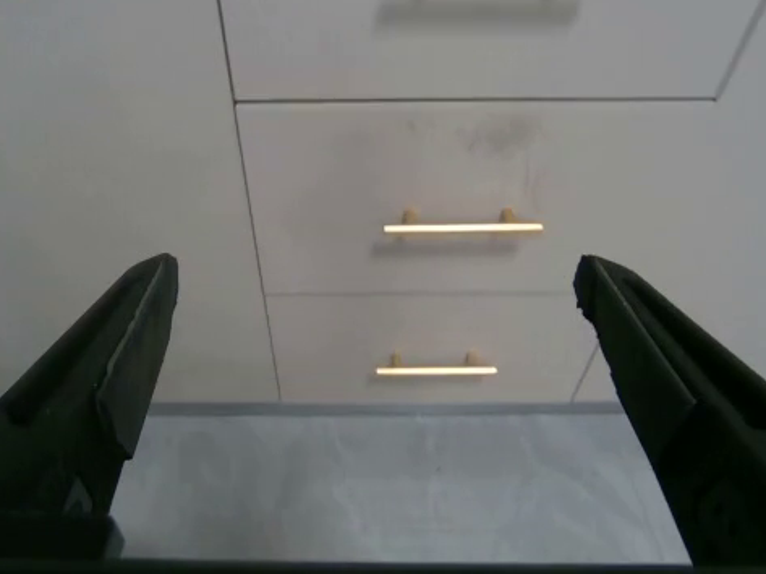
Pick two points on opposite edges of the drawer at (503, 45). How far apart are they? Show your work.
Physical span ≈ 38.0 cm
Opposite edges: (229, 45), (737, 45)
Span in pixels = 737 − 229 = 508 px
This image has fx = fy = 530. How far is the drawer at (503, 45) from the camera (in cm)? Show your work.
Distance from the camera = focal length × physical span / span in pixels = 530 × 38.0 / 508 = 39.6 cm
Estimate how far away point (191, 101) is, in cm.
42.7
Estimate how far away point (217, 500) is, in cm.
73.8
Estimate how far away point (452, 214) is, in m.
0.51
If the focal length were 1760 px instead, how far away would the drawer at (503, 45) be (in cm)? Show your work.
Distance from the camera = focal length × physical span / span in pixels = 1760 × 38.0 / 508 = 131.7 cm
